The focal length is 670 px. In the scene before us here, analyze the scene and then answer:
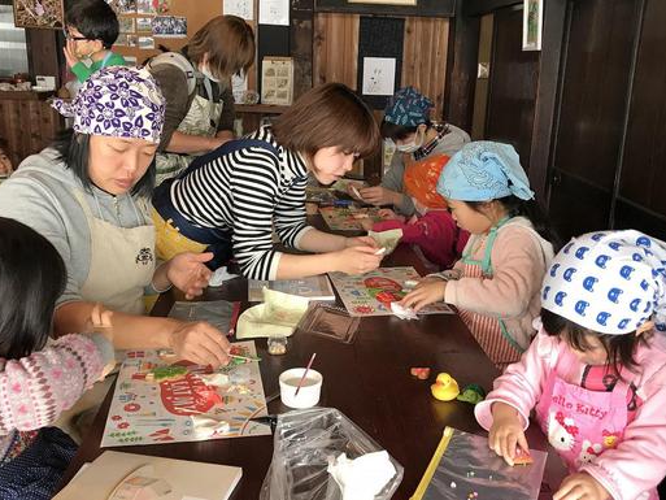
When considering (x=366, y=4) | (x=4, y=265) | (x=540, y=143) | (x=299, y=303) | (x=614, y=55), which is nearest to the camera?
(x=4, y=265)

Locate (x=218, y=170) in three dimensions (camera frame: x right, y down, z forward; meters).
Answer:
(-0.38, -0.26, 2.25)

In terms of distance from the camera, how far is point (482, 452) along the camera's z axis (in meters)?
1.34

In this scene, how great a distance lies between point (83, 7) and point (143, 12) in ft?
7.47

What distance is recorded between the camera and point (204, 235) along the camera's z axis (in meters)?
2.39

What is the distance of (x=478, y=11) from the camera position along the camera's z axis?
504 centimetres

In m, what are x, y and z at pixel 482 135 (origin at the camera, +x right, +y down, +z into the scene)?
(1.21, -0.92, 5.37)

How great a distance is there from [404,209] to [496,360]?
1.58m

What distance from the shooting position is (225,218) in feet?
7.66

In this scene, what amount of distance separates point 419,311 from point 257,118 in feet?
12.8

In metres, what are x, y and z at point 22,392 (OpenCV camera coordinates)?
(-0.57, 0.26, 1.25)

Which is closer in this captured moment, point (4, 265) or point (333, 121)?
point (4, 265)

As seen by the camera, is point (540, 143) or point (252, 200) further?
point (540, 143)

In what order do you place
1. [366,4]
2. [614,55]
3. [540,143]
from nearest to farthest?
[614,55], [540,143], [366,4]

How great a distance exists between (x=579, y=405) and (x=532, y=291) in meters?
0.59

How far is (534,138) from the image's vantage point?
4078 millimetres

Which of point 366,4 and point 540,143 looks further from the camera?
point 366,4

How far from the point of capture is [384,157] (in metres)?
4.82

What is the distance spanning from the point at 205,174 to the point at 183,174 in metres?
0.21

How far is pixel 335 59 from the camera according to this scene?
5494 mm

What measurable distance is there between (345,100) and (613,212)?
1765 mm

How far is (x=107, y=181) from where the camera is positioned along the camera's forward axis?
1.86m

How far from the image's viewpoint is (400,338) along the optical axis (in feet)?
6.09
